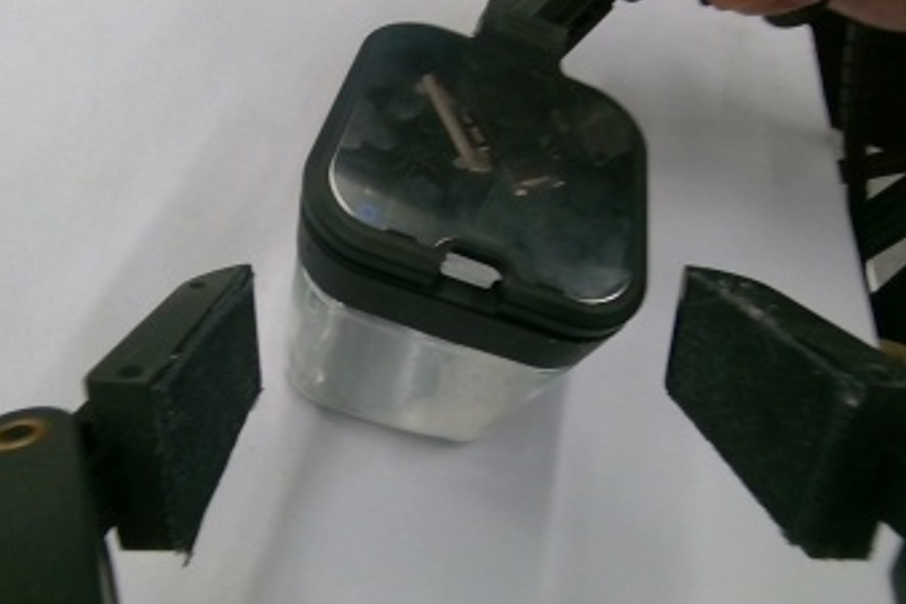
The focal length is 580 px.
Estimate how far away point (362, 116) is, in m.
0.125
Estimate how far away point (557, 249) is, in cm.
11.7
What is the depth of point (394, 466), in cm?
17.6
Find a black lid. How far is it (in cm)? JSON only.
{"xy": [474, 207], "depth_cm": 11.8}
